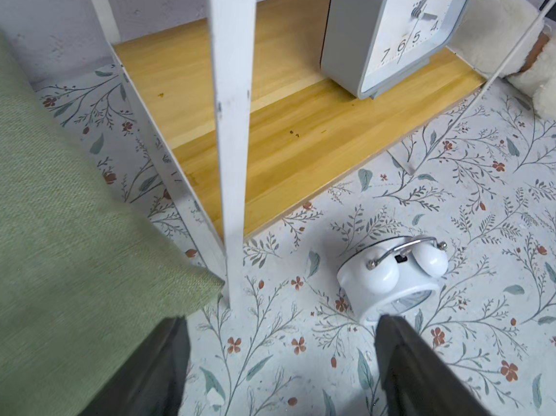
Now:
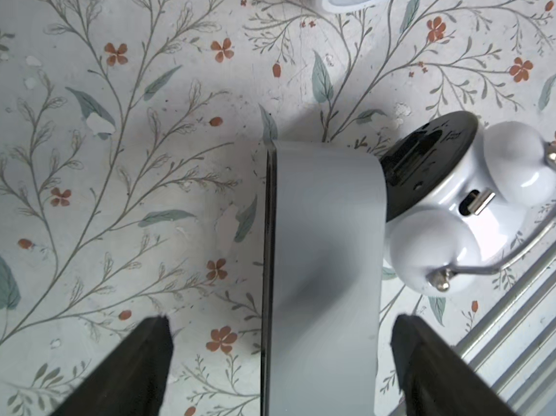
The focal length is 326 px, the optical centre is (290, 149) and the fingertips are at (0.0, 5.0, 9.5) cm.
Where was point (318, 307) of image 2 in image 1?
out of view
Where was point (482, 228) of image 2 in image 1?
out of view
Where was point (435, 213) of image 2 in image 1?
out of view
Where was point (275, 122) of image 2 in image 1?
[334, 405]
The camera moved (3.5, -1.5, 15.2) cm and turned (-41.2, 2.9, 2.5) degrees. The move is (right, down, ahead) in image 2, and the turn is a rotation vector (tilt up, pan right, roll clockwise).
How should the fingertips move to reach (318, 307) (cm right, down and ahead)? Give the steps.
Match in image 1: out of view, so can't triangulate
Depth by eye ≈ 11.6 cm
Right of the camera ≈ 1.0 cm
Down from the camera ≈ 5.3 cm
From the fingertips = (right, down, depth) − fingertips = (1.0, 5.3, 11.6) − (0.0, 5.0, 9.5) = (1.0, 0.3, 2.1) cm
If I closed now, would that point be between the fingertips? no
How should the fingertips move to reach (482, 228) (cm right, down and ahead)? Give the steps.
Match in image 1: out of view, so can't triangulate
Depth by eye ≈ 14.0 cm
Right of the camera ≈ 8.3 cm
Down from the camera ≈ 3.2 cm
From the fingertips = (right, down, depth) − fingertips = (8.3, 3.2, 14.0) − (0.0, 5.0, 9.5) = (8.3, -1.8, 4.5) cm
If I closed now, would that point be between the fingertips? no
